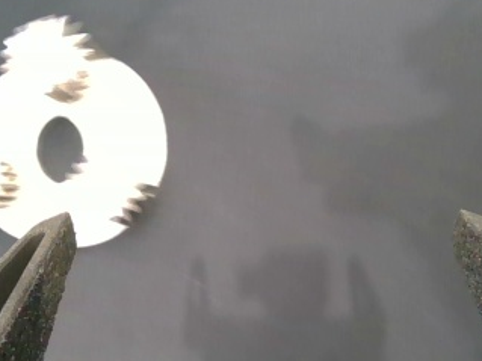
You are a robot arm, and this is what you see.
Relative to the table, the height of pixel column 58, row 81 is 0.7 inches.
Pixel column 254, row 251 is 0.0 inches above the table.
